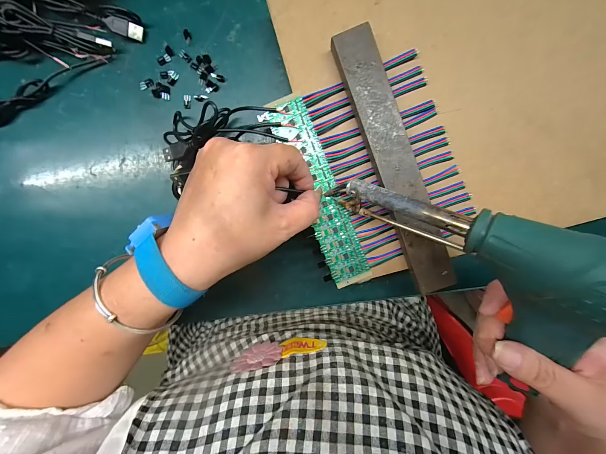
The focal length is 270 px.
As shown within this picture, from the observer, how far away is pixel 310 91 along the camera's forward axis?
22.8 centimetres

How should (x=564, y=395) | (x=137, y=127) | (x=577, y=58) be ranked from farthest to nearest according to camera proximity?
(x=137, y=127) → (x=577, y=58) → (x=564, y=395)

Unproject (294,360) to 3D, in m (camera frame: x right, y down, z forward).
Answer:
(-0.006, 0.098, 0.201)

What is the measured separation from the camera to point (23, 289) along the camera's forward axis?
297mm

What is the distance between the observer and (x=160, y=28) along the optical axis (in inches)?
10.45

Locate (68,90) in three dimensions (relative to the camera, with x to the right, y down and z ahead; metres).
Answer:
(-0.236, -0.138, 0.277)

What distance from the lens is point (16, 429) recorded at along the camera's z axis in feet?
0.594

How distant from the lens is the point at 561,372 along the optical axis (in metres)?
0.160

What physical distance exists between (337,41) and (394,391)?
0.257 meters

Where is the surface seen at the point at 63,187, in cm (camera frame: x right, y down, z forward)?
(-24.7, -4.1, 28.4)

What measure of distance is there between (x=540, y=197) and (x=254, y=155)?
232 millimetres

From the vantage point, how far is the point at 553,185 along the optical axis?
0.225 m

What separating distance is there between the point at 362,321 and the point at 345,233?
4.76 inches

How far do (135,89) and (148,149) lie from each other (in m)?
0.059

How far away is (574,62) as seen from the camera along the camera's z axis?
0.219 m

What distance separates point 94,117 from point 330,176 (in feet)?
0.816

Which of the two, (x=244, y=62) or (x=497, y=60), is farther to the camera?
(x=244, y=62)

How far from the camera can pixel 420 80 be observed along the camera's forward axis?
222 millimetres

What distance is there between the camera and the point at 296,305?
283 mm

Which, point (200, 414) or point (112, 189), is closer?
point (200, 414)

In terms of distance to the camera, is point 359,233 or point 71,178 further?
point 71,178

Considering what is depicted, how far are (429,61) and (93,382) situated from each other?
14.31 inches

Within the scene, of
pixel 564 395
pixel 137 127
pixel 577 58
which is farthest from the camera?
pixel 137 127
